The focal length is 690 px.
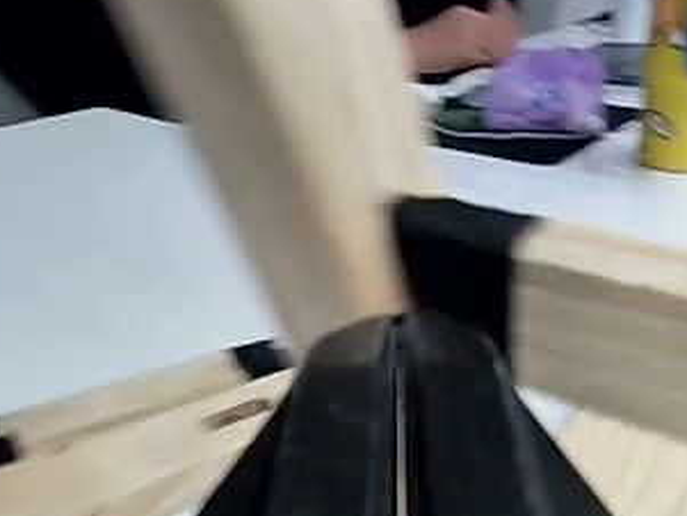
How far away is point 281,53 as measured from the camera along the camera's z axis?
10.7 centimetres

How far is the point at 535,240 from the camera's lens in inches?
4.28

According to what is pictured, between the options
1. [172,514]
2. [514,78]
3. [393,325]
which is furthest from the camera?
[514,78]

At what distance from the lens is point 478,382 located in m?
0.07

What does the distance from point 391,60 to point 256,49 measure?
0.115ft

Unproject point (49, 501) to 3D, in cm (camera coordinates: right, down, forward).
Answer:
(-9.6, 7.9, 22.5)

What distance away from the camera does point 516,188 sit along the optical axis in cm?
55.6

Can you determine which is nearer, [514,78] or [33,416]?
[33,416]

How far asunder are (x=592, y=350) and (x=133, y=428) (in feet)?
0.66

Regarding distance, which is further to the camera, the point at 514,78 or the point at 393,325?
the point at 514,78

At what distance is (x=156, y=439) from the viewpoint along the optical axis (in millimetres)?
250

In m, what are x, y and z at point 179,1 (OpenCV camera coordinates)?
(-0.024, -0.037, 0.106)

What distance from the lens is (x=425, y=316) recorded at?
0.308 feet

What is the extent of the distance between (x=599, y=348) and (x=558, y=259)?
1.5cm

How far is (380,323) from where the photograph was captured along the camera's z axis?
90mm

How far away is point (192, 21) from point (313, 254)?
39mm

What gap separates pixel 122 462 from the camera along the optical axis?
0.24 meters

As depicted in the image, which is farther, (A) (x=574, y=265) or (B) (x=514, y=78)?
(B) (x=514, y=78)

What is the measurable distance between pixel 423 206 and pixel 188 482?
163 mm

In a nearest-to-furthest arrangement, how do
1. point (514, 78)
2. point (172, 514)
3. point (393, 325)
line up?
point (393, 325)
point (172, 514)
point (514, 78)

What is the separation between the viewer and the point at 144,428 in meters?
0.26

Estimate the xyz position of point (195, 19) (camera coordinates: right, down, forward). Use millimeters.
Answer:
(-22, -35, 106)

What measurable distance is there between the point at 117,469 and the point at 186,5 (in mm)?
179
